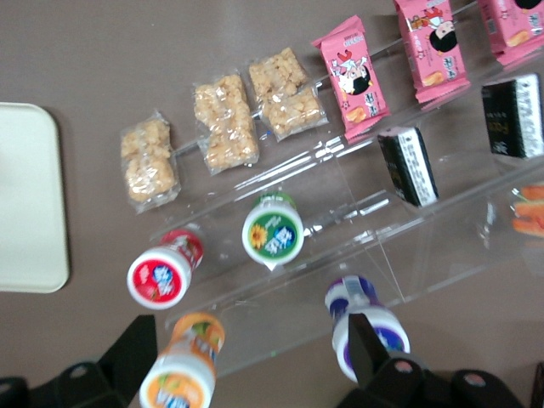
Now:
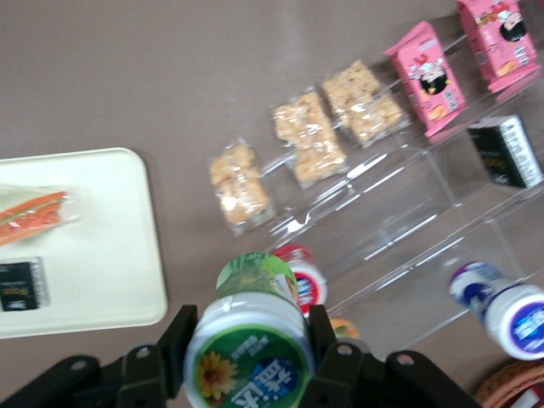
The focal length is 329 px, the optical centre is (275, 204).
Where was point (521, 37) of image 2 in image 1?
[451, 48]
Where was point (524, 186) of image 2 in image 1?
[418, 204]
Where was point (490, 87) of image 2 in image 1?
[417, 96]
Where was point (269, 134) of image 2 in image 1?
[190, 112]
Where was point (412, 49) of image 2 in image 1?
[336, 43]
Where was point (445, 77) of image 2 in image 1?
[368, 78]
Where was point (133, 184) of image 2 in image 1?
[44, 144]
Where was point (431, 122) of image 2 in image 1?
[349, 124]
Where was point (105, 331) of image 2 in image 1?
[3, 293]
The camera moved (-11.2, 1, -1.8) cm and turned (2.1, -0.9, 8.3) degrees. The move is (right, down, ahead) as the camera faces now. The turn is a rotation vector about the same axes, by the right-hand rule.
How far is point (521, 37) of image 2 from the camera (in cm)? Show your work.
Match in image 1: (451, 48)
Lens distortion: small
With the camera's turn undone = (451, 48) rotated by (-2.1, 0.9, -8.3) degrees = (431, 38)
Disparity in x = 431 - 521 = -90 px
Pixels from centre = 431 - 275 = 156 px
Depth = (focal length * move right - pixels from centre * move ahead) / disparity = (329 * (-11.2) - 156 * (-1.8)) / (-90) = (-3684.8 - (-280.8)) / (-90) = -3404 / (-90) = 37.8 cm
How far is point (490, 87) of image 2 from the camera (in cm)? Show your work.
Match in image 1: (417, 96)
Lens distortion: small
With the camera's turn undone = (417, 96) rotated by (-2.1, 0.9, -8.3) degrees = (405, 89)
Disparity in x = 405 - 490 = -85 px
Pixels from centre = 405 - 275 = 130 px
Depth = (focal length * move right - pixels from centre * move ahead) / disparity = (329 * (-11.2) - 130 * (-1.8)) / (-85) = (-3684.8 - (-234)) / (-85) = -3450.8 / (-85) = 40.6 cm
